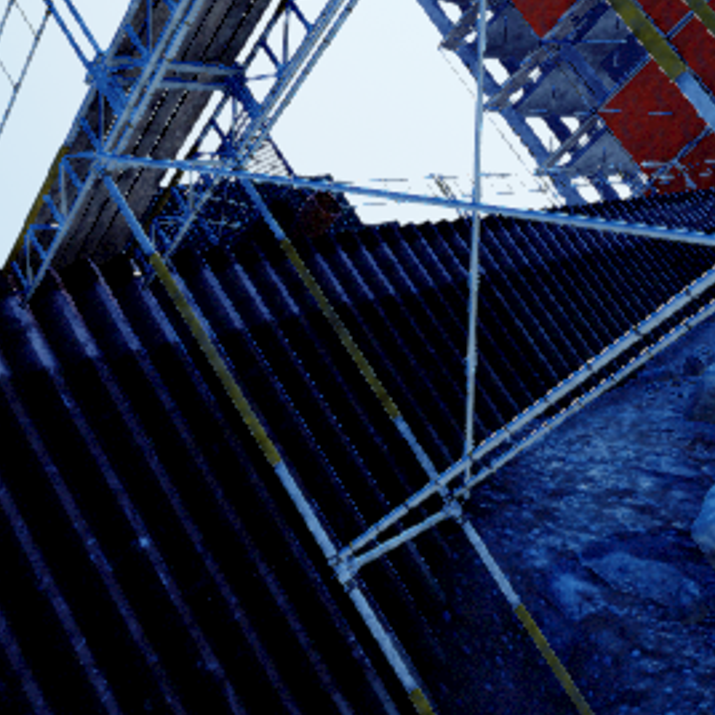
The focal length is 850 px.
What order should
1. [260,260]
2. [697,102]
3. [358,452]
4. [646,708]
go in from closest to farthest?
[697,102]
[646,708]
[358,452]
[260,260]

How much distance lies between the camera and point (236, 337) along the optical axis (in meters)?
10.4

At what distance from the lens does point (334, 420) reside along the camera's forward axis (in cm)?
1047

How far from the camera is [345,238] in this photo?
12907 millimetres

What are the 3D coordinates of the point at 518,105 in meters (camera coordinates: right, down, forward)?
(7.96, -12.24, 41.72)

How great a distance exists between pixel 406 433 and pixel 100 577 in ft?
9.94

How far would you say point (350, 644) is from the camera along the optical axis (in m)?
8.74

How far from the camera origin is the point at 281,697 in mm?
7972

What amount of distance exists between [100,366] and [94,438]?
879 mm

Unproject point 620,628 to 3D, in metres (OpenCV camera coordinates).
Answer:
(2.70, 2.78, 8.53)

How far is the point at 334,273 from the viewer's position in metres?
12.4

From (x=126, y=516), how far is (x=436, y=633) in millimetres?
3746

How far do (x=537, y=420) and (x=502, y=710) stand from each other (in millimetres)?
5290

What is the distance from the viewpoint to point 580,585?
9224mm

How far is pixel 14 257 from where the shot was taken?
28.8 feet

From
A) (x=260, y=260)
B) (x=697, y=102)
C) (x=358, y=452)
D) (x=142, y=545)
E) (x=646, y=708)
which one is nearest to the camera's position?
(x=697, y=102)

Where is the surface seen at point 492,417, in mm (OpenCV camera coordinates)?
(1996, 897, 12401)

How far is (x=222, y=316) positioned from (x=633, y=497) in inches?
219

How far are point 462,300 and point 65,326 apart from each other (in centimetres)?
661

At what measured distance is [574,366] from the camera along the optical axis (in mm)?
14655

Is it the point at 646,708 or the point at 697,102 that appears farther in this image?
the point at 646,708

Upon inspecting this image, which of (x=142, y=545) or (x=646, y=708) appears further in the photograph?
(x=142, y=545)
